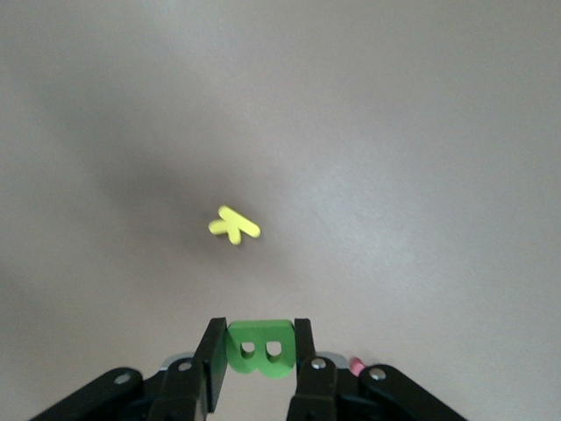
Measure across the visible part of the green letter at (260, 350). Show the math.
Physical size ≈ 2.2 cm
Endpoints: (259, 320), (261, 373)
Size in the image = √((261 - 259)² + (373 - 320)²) = 53 px
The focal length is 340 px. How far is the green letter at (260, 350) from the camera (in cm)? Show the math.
Depth = focal length · physical size / size in the image = 340 · 2.2 / 53 = 14.1 cm
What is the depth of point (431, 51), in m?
0.254
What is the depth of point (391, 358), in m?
0.276
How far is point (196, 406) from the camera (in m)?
0.090
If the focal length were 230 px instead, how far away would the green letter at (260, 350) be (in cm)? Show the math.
Depth = focal length · physical size / size in the image = 230 · 2.2 / 53 = 9.5 cm
